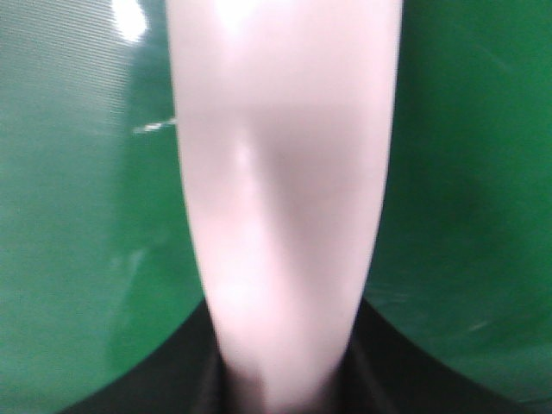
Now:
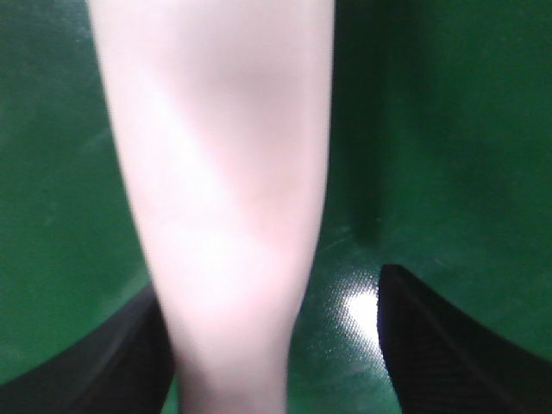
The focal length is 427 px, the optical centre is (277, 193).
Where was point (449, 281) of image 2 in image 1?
[539, 256]
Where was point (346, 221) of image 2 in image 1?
[475, 205]
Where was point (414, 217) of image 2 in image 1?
[523, 205]
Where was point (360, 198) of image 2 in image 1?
[488, 188]
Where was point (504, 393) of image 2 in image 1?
on the gripper
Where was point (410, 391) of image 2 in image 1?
on the gripper
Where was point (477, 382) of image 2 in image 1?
on the gripper
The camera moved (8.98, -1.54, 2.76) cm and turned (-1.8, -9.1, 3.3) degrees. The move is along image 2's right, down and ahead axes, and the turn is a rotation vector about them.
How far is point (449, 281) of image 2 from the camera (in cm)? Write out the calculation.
In image 1: (539, 256)
Lens distortion: small
With the camera's turn undone = (539, 256) rotated by (1.8, 9.1, -3.3) degrees = (645, 230)
Shift in x = 645 - 449 = 196 px
Pixels from centre = 645 - 277 = 368 px
Depth = (focal length * move right - pixels from centre * move ahead) / shift = (427 * 8.98 - 368 * 2.76) / 196 = (3834.46 - 1015.68) / 196 = 2818.78 / 196 = 14.4 cm
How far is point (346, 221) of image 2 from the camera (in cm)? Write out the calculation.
In image 1: (475, 205)
Lens distortion: small
With the camera's turn undone = (475, 205) rotated by (1.8, 9.1, -3.3) degrees = (565, 177)
Shift in x = 565 - 346 = 219 px
Pixels from centre = 565 - 277 = 288 px
Depth = (focal length * move right - pixels from centre * move ahead) / shift = (427 * 8.98 - 288 * 2.76) / 219 = (3834.46 - 794.88) / 219 = 3039.58 / 219 = 13.9 cm
